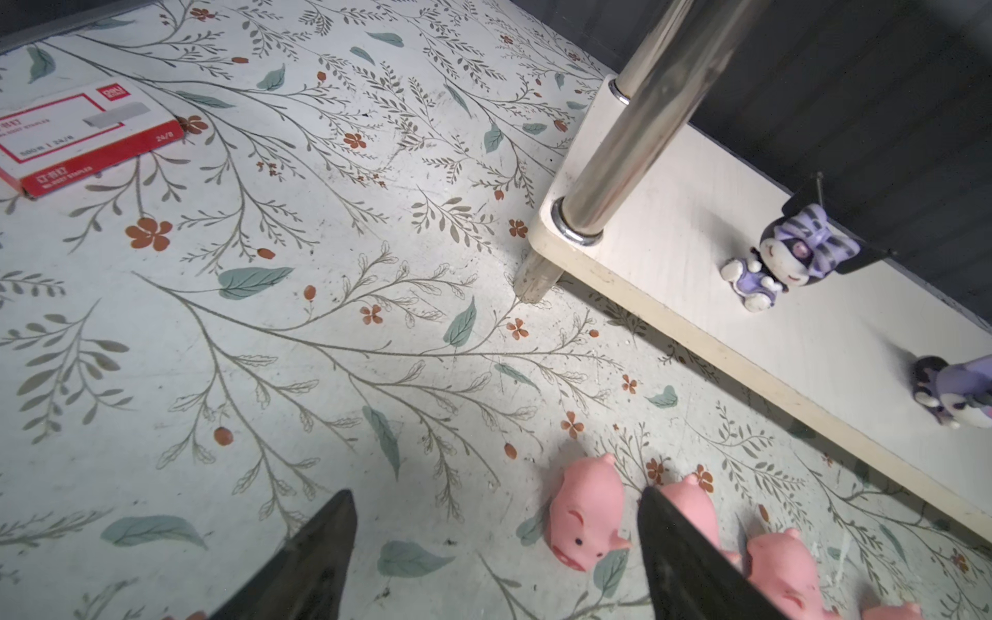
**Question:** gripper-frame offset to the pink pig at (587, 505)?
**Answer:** Right 43 millimetres, down 59 millimetres, forward 44 millimetres.

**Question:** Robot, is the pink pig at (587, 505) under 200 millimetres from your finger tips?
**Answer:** Yep.

